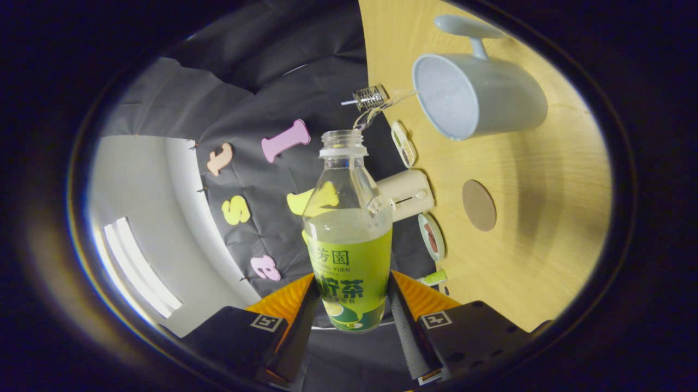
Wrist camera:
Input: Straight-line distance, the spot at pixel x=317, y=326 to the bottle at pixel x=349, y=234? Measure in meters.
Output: 1.376 m
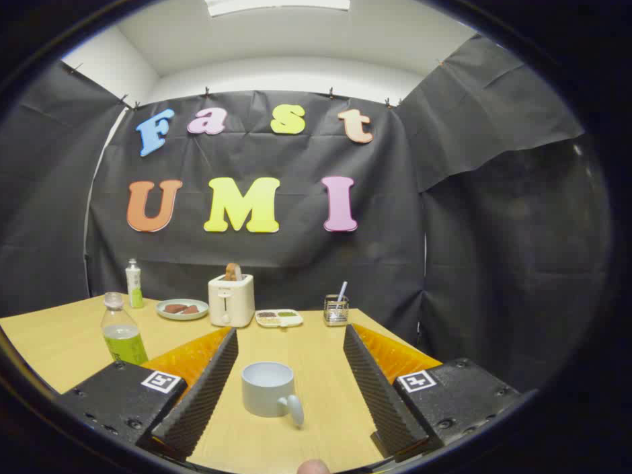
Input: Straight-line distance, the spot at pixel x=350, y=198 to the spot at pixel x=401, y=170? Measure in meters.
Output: 0.352 m
